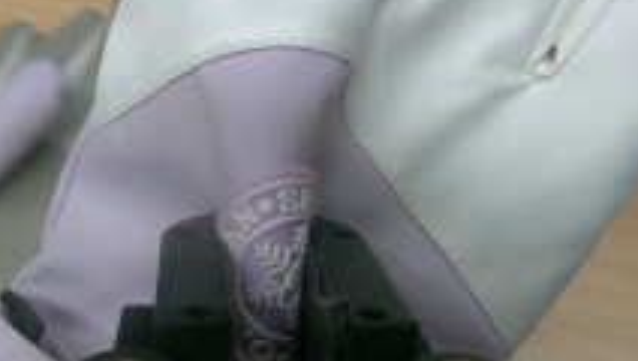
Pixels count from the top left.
### If I drew a straight line from point (359, 299) to point (293, 263), how long would it be in cm?
They're about 1.1 cm apart.

### How much distance separates the camera from point (627, 40) in cm?
Depth: 9.9 cm.

### Depth comparison between point (359, 299) and point (28, 212): which is farther?
The more distant is point (28, 212).

### From the camera, how far is point (293, 263) in cm?
Maybe 8.1 cm.

### Looking at this photo, what's the depth of point (476, 188) in cm?
It's roughly 9.7 cm from the lens.

### Looking at this photo, what's the depth of point (40, 115) in cm?
Maybe 23.7 cm.

### Using depth, how far is point (209, 133) from point (627, 40) in cm?
I get 5.7 cm.

